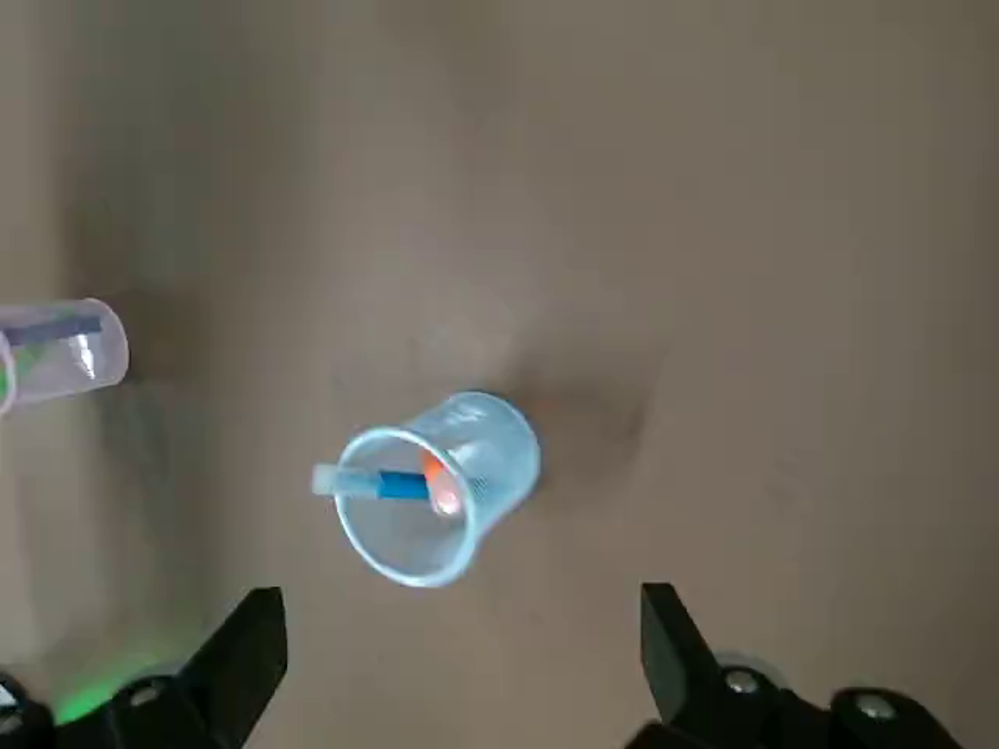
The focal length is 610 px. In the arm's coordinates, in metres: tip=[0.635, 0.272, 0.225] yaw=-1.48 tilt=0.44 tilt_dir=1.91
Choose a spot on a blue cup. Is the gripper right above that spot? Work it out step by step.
Blue cup: pixel (479, 437)
Spot straight below the gripper: (643, 396)
Error right in the picture ≈ -0.079 m
Error up in the picture ≈ -0.019 m
Picture right, in the arm's axes = (cos(yaw), sin(yaw)) = (cos(-1.48), sin(-1.48)) = (0.091, -0.996)
Picture up, in the arm's axes = (-sin(yaw), cos(yaw)) = (0.996, 0.091)
Move = error right × picture right + error up × picture up = -0.079 × (0.091, -0.996) + (-0.019) × (0.996, 0.091) = (-0.026, 0.077) m
New position = tip + move = (0.635, 0.272) + (-0.026, 0.077) = (0.609, 0.349) m
Length of the move = √((-0.026)² + 0.077²) = 0.081 m
Lined up (within 0.02 m)? 0.081 ≥ 0.02, so no
